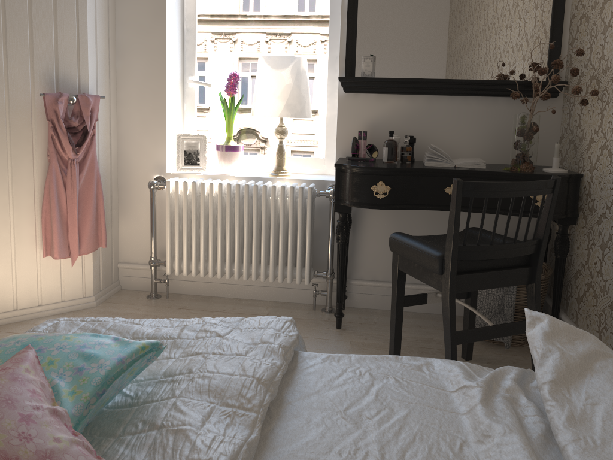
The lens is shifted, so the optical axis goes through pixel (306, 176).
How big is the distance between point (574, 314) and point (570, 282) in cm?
15

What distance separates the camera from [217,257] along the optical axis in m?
2.82

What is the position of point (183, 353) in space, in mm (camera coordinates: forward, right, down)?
(1154, -269, 386)

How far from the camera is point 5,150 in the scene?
2.48 metres

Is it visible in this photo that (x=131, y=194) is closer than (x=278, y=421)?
No

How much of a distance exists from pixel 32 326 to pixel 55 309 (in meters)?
0.16

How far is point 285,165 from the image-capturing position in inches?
123

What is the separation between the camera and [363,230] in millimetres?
2856

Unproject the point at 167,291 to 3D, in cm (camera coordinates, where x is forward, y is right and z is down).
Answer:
(295, -77, 64)

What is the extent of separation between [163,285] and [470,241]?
1.78m

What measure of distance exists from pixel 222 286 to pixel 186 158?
753mm

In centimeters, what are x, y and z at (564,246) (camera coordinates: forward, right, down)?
(240, 117, 32)

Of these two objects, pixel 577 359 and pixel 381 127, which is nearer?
pixel 577 359

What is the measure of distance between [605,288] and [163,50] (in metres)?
2.40

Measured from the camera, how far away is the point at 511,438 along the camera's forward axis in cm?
90

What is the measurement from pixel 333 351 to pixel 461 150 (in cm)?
121

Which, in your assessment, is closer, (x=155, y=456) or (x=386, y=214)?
(x=155, y=456)

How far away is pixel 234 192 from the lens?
2801 mm

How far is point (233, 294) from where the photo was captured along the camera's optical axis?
2985 millimetres

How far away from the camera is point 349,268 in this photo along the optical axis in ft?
9.48

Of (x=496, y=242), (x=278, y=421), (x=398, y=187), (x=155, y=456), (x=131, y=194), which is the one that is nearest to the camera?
(x=155, y=456)

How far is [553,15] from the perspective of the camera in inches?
102

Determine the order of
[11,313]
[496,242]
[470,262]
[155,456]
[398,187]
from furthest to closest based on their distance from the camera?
[11,313] > [398,187] > [496,242] > [470,262] > [155,456]
